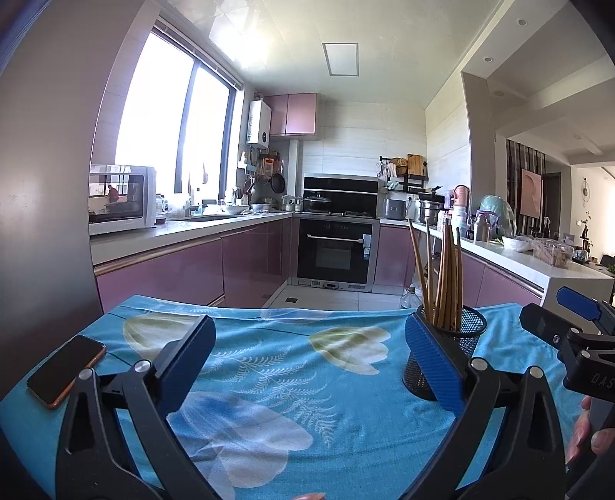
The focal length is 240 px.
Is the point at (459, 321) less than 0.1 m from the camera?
no
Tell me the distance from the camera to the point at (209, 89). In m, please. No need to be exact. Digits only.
1.7
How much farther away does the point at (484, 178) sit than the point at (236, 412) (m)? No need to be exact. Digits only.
1.2
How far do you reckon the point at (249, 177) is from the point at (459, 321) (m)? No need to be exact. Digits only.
2.5
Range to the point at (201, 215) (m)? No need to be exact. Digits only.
1.6
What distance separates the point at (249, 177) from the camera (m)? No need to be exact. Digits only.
2.5
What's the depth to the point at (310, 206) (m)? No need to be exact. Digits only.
2.6
